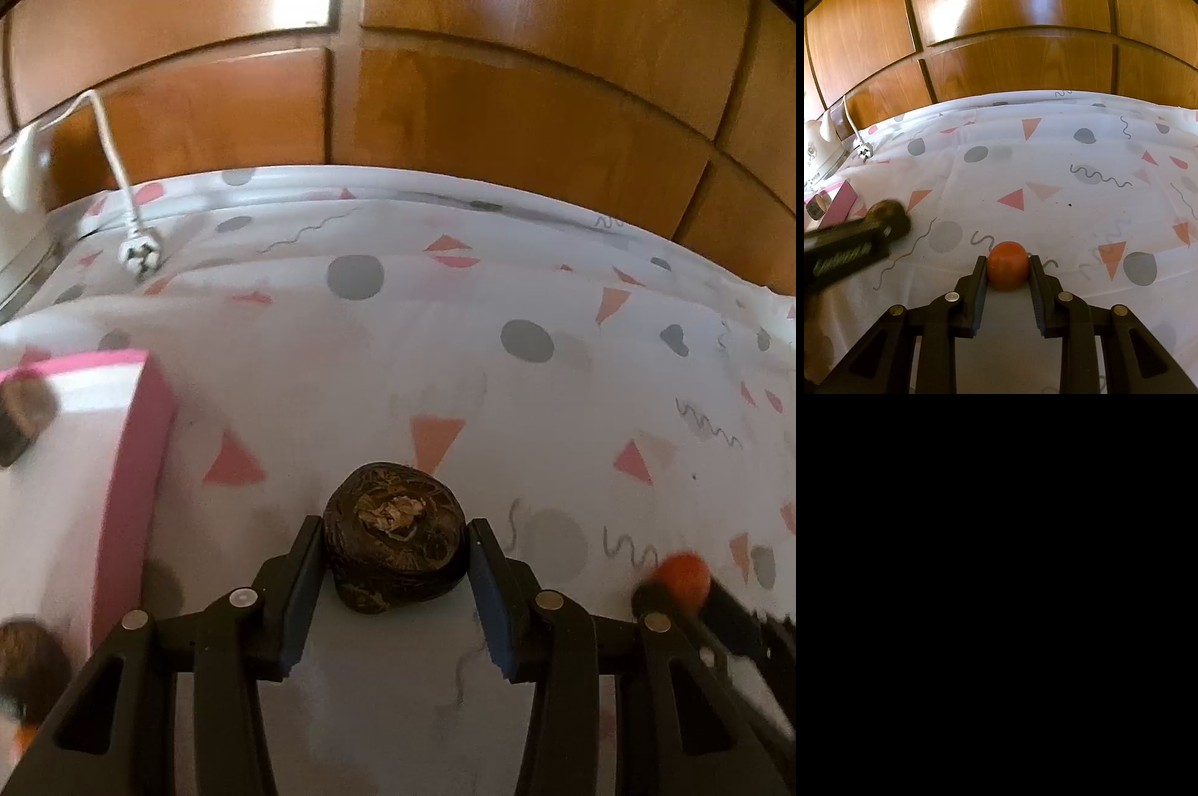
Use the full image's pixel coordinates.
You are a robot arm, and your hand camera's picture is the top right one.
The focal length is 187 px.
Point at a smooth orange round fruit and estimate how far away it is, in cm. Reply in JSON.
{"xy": [1008, 265], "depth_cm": 10.5}
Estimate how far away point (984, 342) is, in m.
0.090
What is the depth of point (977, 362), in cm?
8.2
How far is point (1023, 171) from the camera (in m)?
0.185
